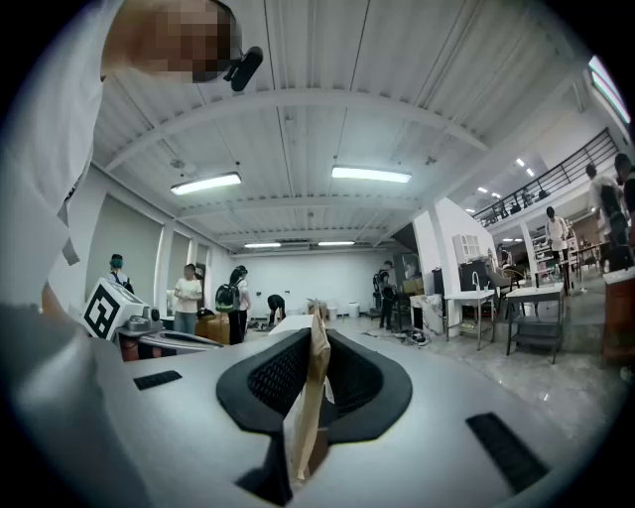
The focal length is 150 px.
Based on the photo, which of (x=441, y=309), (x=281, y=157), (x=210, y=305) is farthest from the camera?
(x=210, y=305)

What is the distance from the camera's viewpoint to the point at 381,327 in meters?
3.383

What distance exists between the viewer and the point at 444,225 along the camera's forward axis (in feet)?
7.974

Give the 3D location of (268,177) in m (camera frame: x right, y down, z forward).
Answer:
(-0.819, -1.264, 2.214)

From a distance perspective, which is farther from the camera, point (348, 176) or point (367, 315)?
point (367, 315)

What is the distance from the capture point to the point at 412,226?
388.0cm

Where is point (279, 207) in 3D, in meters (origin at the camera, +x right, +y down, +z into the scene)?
(-0.768, -0.914, 2.798)

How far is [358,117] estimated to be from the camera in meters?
1.312

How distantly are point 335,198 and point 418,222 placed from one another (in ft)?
7.630

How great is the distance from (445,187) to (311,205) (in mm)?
2642

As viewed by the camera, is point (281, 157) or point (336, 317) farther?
point (336, 317)

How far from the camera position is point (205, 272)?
13.261ft

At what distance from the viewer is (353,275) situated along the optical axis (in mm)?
5189

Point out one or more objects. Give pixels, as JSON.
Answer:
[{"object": "thin tan strip", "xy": [308, 408]}]

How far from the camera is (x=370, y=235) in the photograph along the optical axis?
15.900 feet

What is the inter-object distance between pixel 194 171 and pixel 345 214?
3236mm

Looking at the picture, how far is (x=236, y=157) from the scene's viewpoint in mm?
1722

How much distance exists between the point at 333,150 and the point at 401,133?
923 millimetres
